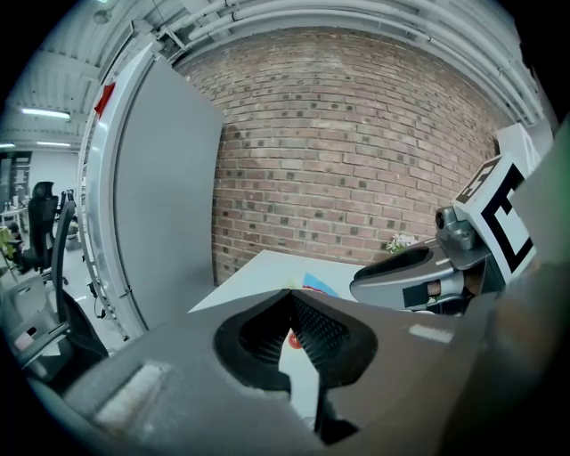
### How far is the spot at (163,257) from me, looking through this camera? In cm, please.
41.4

### Need depth of the spot at (256,114) from the camera. In cm, please.
63.1

### How far back from the lens is the spot at (358,119)? In cm, please.
53.7

### Checking: how far is the spot at (245,145) from my camera right now? In cm, please.
67.0

### The spot at (319,215) is how far from the camera? In cm, please.
65.2

### Is it more than 20 centimeters from the camera to the spot at (386,305)?
No.

### More than 100 centimeters between the camera and the spot at (291,122)?
No.

### What distance separates the spot at (256,114) from the spot at (358,119)? In cm, please.
55.3

